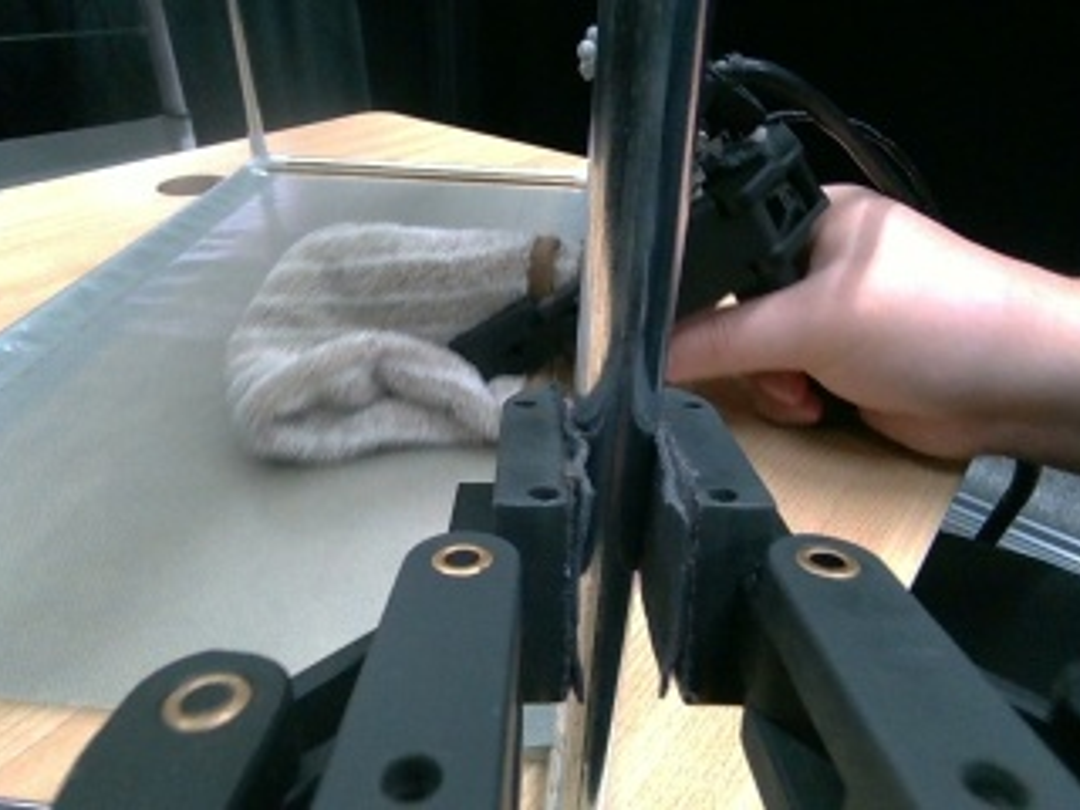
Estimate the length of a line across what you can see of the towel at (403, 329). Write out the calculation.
Real size: about 8.1 cm
Edges: (403, 224), (403, 443)
Size in the image = 443 - 224 = 219 px
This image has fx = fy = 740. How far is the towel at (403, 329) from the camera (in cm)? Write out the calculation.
Distance from the camera = focal length * real size / size in the image = 740 * 8.1 / 219 = 27.4 cm
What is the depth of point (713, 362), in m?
0.248
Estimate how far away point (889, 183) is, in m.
0.259
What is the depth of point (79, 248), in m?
0.427
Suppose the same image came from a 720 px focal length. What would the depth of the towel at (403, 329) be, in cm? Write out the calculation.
Distance from the camera = focal length * real size / size in the image = 720 * 8.1 / 219 = 26.6 cm
